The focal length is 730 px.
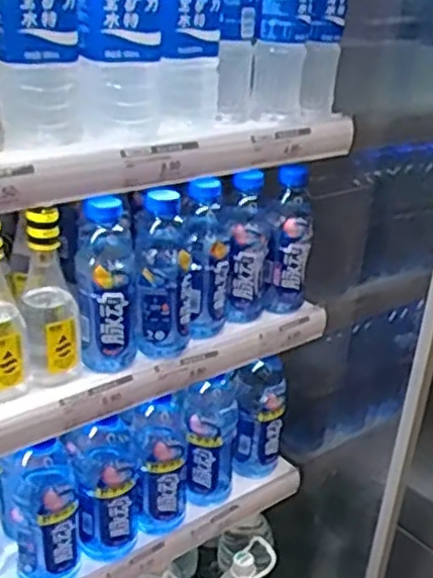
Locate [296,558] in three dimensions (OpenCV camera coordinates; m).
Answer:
(0.159, 0.538, 1.408)

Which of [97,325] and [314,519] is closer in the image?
[97,325]

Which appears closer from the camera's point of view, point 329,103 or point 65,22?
point 65,22

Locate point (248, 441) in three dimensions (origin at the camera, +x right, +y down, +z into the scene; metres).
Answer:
(0.053, 0.251, 1.178)

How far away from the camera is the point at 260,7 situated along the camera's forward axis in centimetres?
87.8

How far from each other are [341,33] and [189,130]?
24.3 cm

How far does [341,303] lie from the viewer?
3.803 feet

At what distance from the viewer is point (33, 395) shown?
33.80 inches

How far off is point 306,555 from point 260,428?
1.318 feet

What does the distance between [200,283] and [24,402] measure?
269mm

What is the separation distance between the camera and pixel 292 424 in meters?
1.256

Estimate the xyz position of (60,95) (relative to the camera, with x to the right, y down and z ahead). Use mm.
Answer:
(-156, -191, 756)

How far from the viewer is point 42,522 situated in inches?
36.02

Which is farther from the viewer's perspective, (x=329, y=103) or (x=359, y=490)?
(x=359, y=490)

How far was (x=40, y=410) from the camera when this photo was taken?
83.1 centimetres

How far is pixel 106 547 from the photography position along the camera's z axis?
3.340 ft

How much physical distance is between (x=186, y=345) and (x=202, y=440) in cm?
20.3

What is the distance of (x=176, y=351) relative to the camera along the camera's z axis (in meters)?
0.950

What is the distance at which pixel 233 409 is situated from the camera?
1135mm

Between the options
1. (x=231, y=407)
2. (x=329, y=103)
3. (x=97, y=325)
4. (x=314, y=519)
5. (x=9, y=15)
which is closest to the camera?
(x=9, y=15)

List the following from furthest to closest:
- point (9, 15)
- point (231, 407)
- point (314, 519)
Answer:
point (314, 519), point (231, 407), point (9, 15)

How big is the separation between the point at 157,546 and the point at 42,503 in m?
0.239

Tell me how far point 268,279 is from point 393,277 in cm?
29.0
